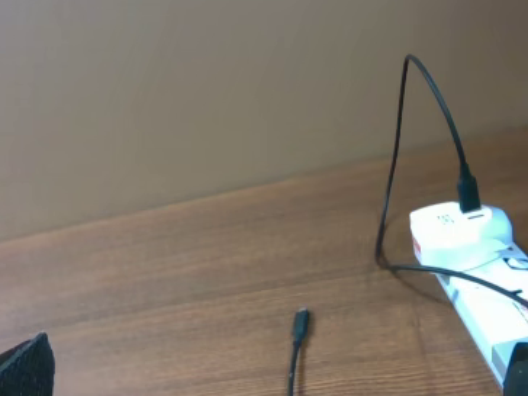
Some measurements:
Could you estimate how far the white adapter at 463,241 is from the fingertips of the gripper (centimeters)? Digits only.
27.1
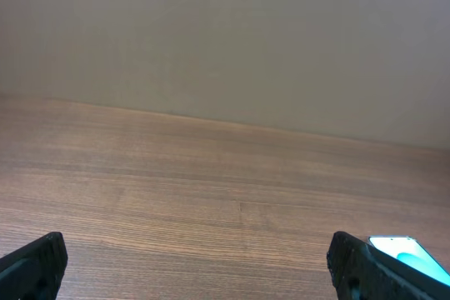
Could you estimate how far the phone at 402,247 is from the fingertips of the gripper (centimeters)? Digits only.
36.9
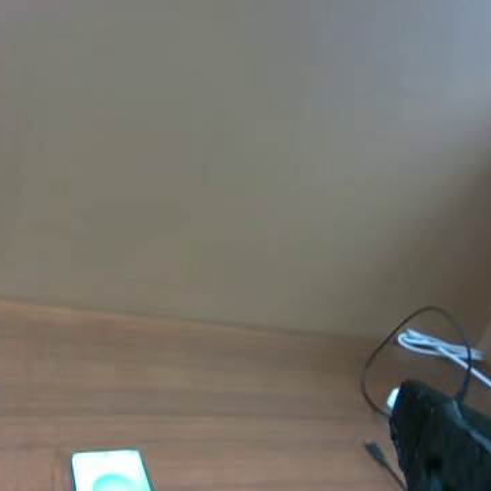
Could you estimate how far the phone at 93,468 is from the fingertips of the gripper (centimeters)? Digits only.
36.3
